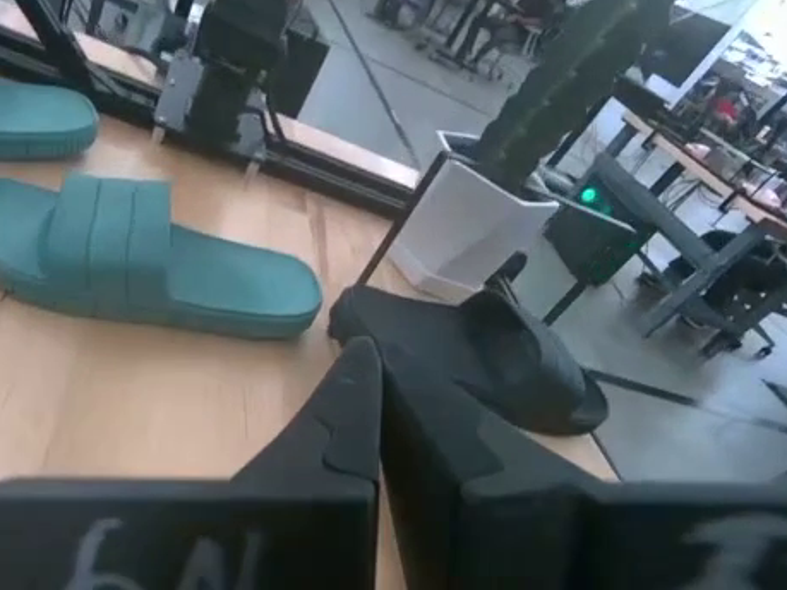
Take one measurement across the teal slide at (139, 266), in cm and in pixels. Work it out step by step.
True span ~ 10.2 cm
Edge pixels: (132, 322), (150, 181)
Apparent span = sqrt((150 - 132)**2 + (322 - 181)**2) = 142 px
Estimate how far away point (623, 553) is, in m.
0.036
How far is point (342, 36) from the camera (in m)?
4.270
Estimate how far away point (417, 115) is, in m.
3.791
